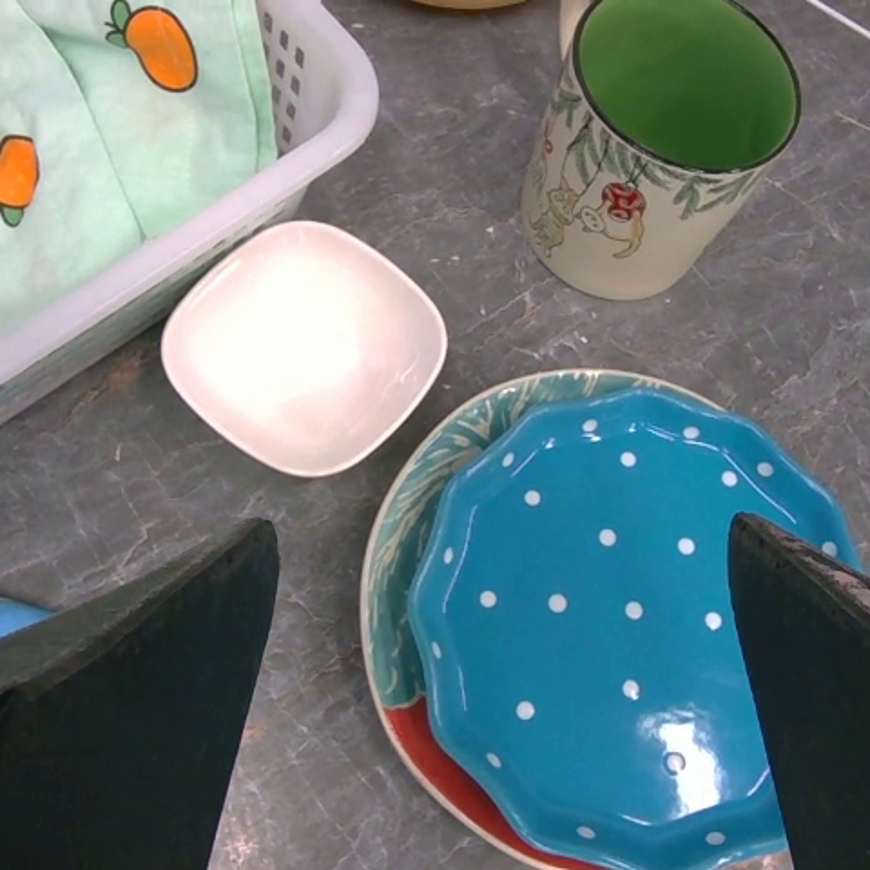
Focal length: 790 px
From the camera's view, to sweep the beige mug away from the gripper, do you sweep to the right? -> yes
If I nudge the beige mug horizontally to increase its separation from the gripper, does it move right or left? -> right
